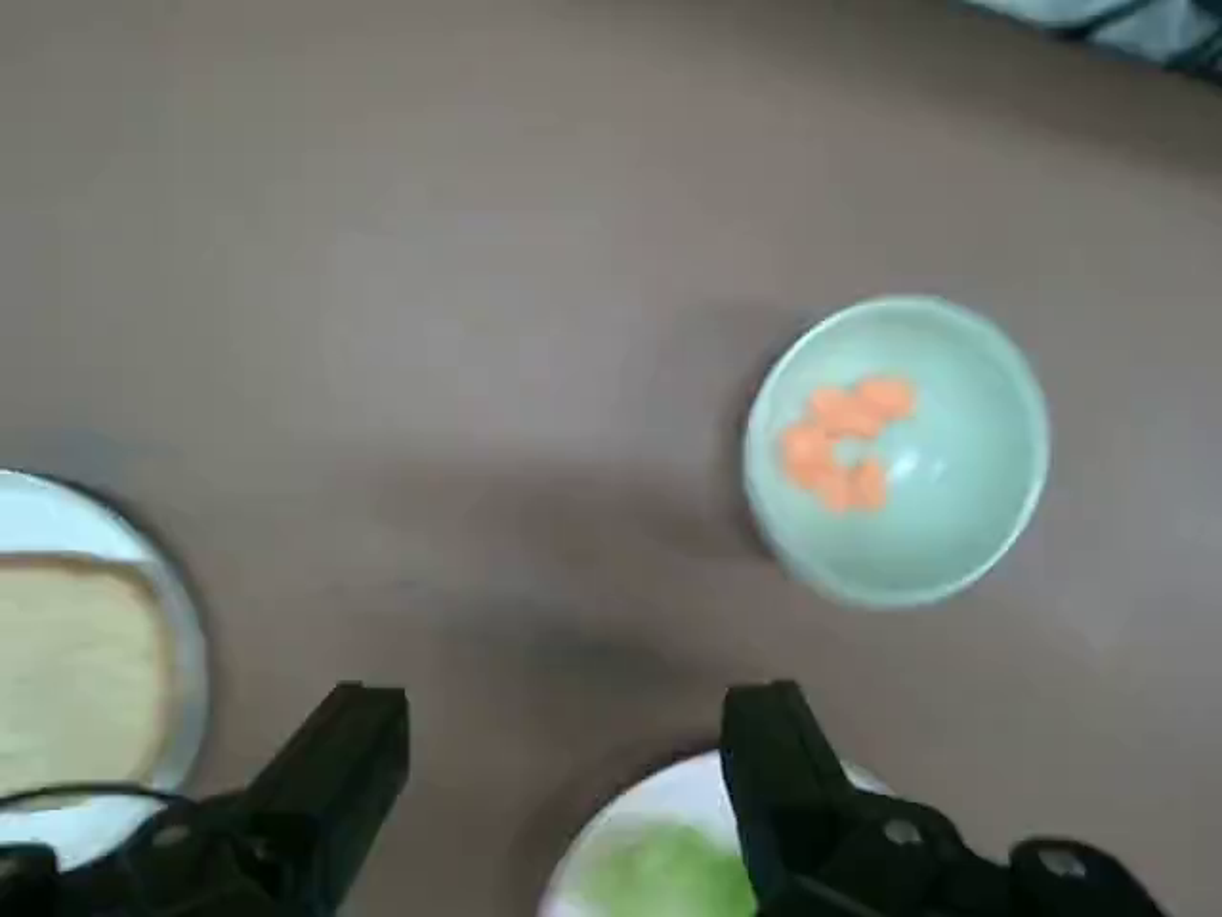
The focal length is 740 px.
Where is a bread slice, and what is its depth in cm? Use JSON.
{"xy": [86, 650], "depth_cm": 30.9}
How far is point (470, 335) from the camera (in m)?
0.333
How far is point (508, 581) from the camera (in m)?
0.339
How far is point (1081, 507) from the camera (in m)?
0.355
